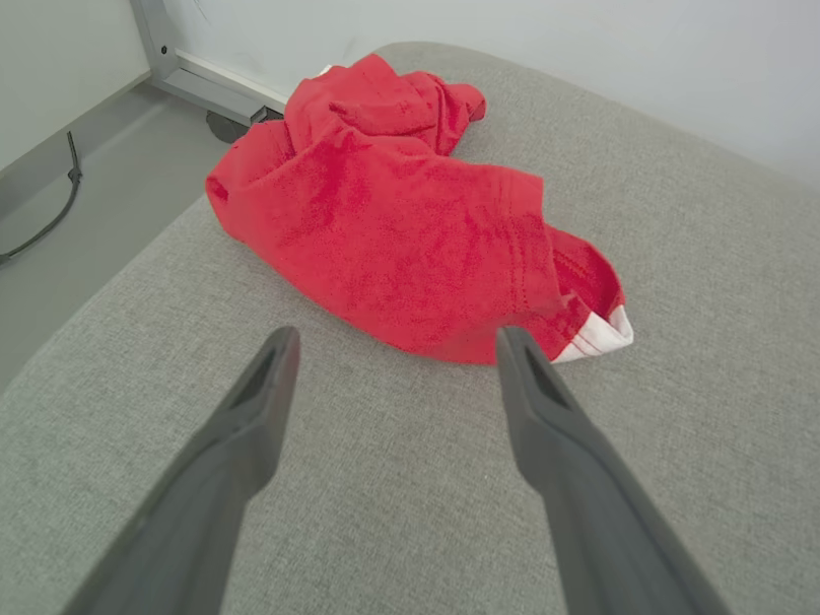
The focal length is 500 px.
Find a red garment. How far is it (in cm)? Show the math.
Pixel: (400, 230)
Edges: (333, 313), (520, 171)
Size in pixels = sqrt((520 - 333)^2 + (313 - 171)^2) = 235 px
True size ≈ 9.9 cm
Distance = focal length * true size / size in pixels = 500 * 9.9 / 235 = 21.1 cm
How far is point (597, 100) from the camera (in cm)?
37.4
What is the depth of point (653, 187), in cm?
31.1
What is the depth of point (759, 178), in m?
0.332
